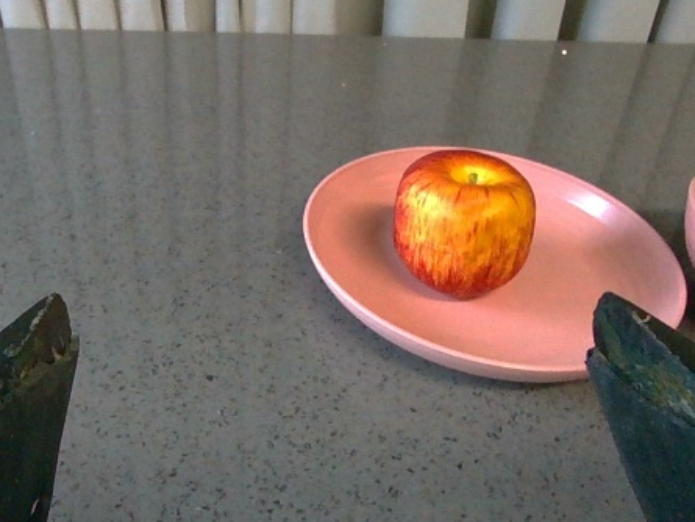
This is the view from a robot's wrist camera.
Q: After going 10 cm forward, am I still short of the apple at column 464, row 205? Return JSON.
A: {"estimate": true}
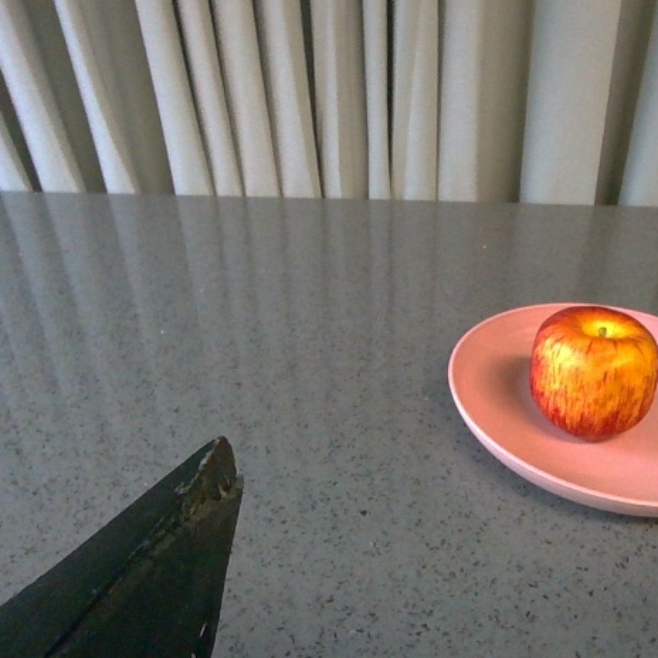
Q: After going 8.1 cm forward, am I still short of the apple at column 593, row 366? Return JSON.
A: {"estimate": true}
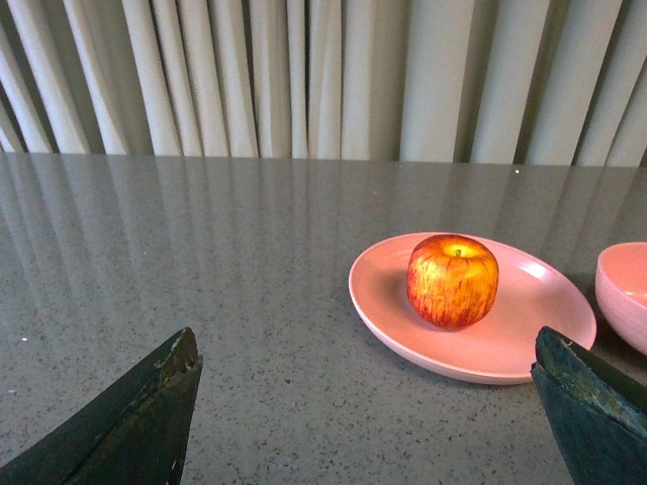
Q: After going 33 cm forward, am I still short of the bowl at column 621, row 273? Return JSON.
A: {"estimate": false}
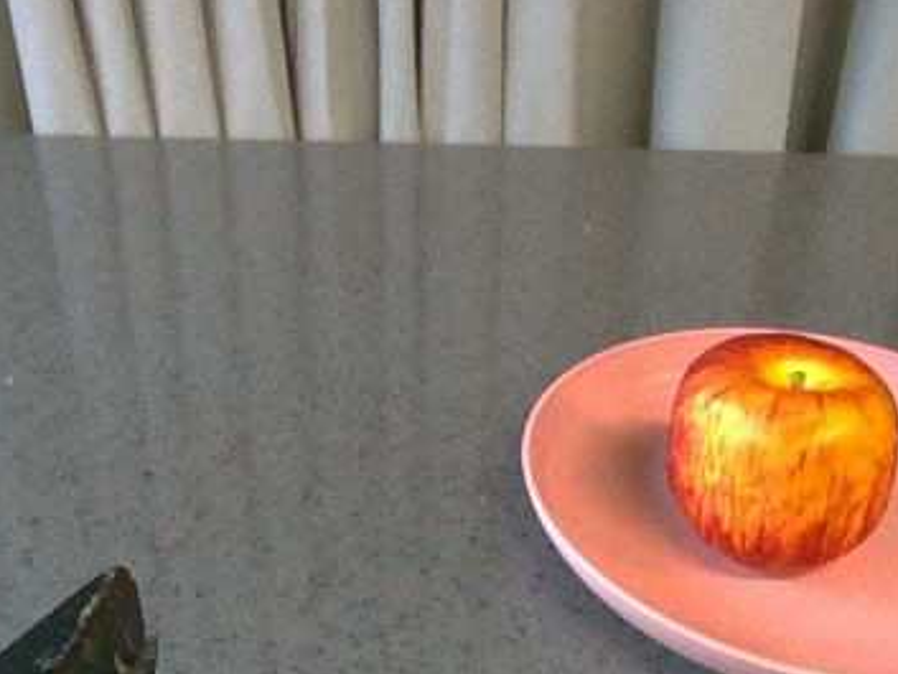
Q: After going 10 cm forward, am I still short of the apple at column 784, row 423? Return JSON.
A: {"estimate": true}
